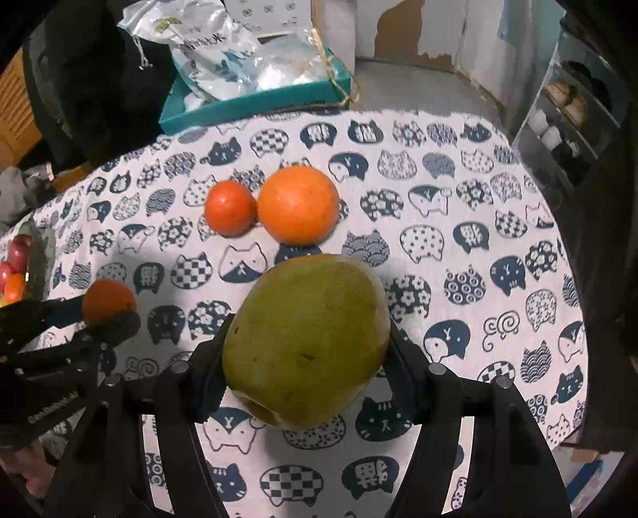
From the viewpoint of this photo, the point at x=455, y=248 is 7 inches away.
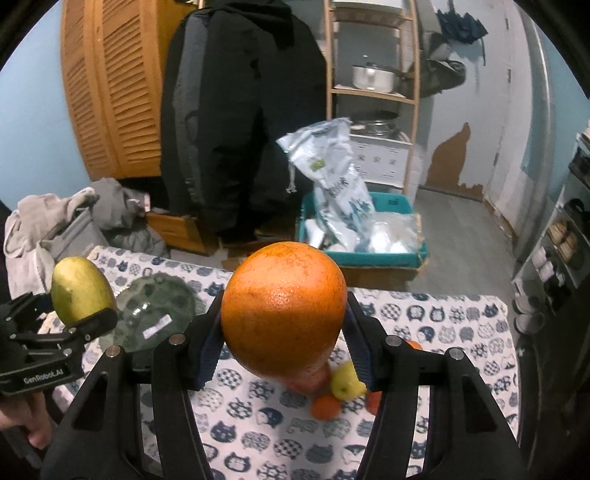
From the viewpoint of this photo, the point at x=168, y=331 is 15 inches away.
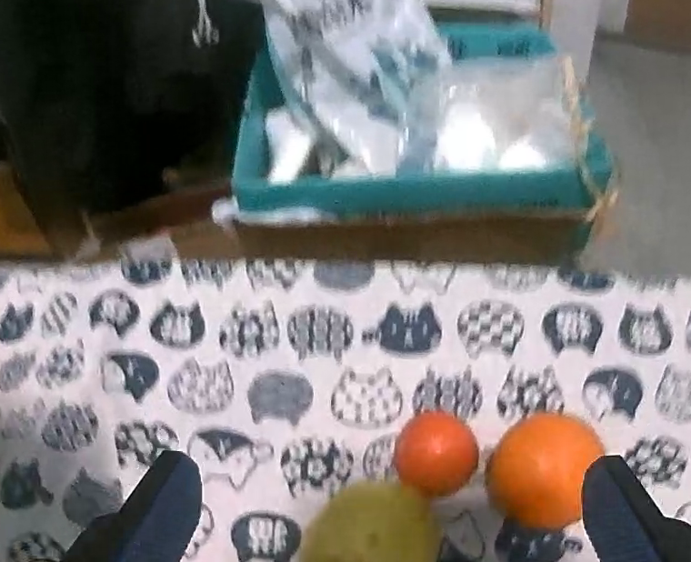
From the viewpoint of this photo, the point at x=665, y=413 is 12 inches away.
